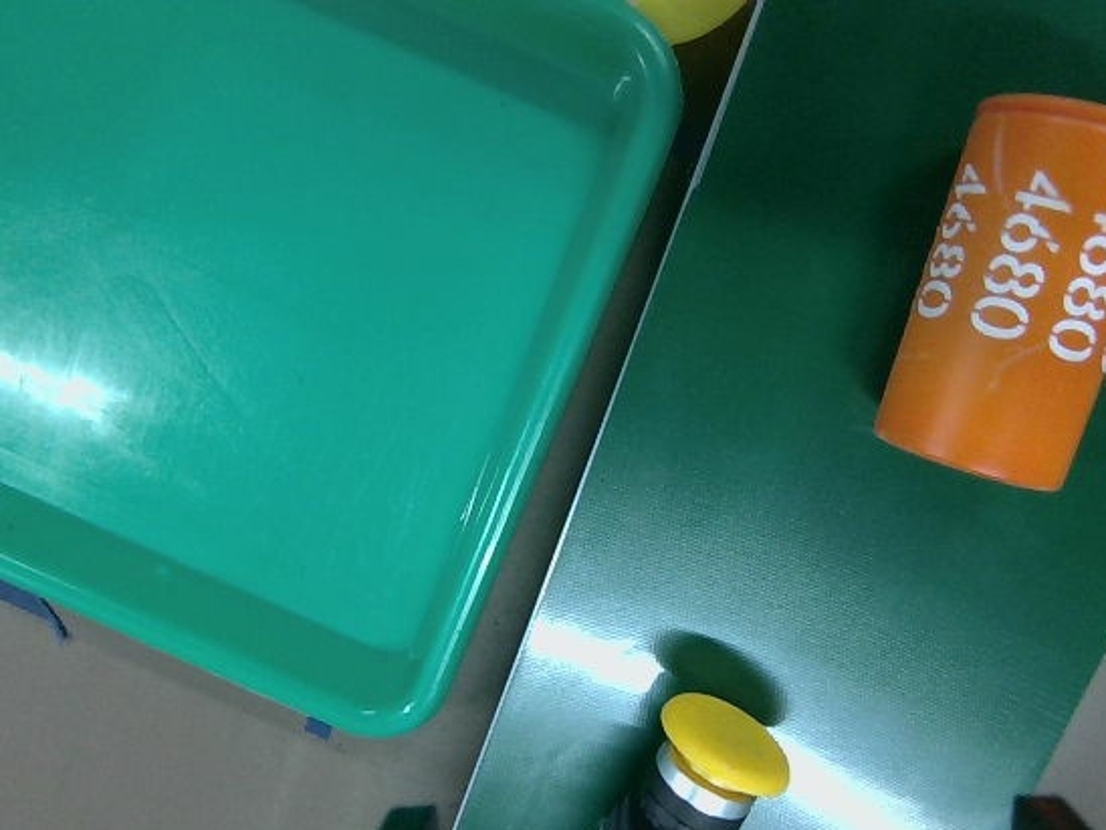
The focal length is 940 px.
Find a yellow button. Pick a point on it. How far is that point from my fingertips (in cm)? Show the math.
Where the fingertips would meet: at (719, 823), depth: about 16.0 cm
Yellow button: at (723, 746), depth: about 25.1 cm
Forward = object depth - fingertip depth = 25.1 - 16.0 = 9.1 cm
Right of the fingertips: about 0.8 cm
Down from the fingertips: about 1.2 cm
Total distance = sqrt(forward^2 + right^2 + down^2) = sqrt(9.1^2 + 0.8^2 + 1.2^2) = 9.2 cm
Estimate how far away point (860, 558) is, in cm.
25.5
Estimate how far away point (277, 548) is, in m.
0.34
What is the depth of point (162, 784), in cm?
36.7
